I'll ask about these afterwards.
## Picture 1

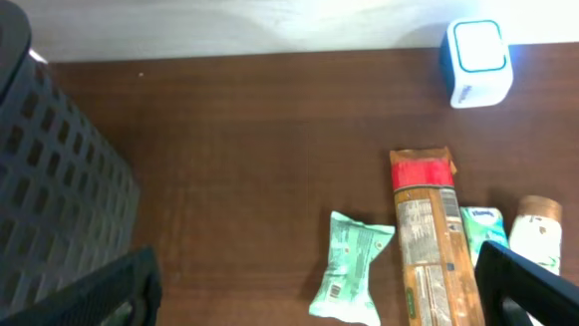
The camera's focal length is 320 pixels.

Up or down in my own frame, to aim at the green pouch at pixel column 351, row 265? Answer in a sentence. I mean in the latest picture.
In the gripper's camera frame, the direction toward the green pouch at pixel column 351, row 265 is down.
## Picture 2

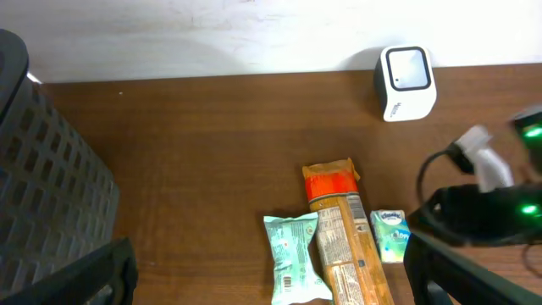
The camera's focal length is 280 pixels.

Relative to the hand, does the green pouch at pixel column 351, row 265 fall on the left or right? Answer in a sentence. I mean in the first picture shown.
Measured against the claw, the green pouch at pixel column 351, row 265 lies right.
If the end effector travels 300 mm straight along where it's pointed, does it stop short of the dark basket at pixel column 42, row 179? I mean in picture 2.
no
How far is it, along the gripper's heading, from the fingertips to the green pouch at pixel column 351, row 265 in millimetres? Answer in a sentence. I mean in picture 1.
Moving straight along its axis, the tool tip reaches the level of the green pouch at pixel column 351, row 265 after 224 mm.
